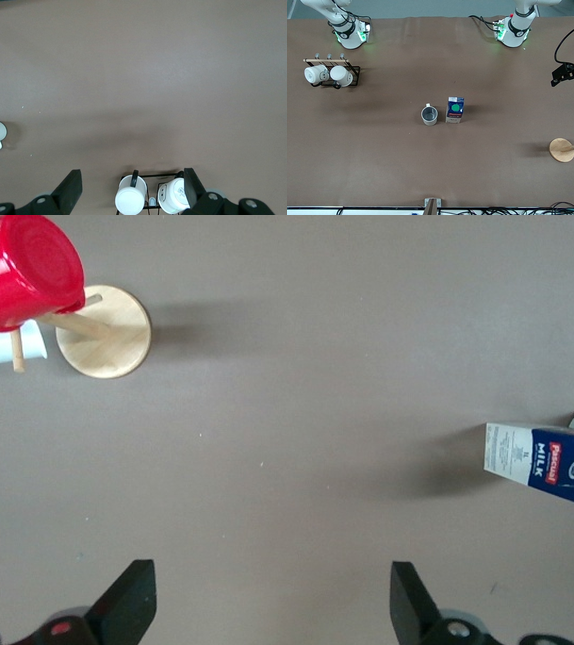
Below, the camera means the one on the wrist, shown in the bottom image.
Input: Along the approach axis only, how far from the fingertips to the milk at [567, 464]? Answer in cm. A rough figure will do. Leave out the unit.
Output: 28
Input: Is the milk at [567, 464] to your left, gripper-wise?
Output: No
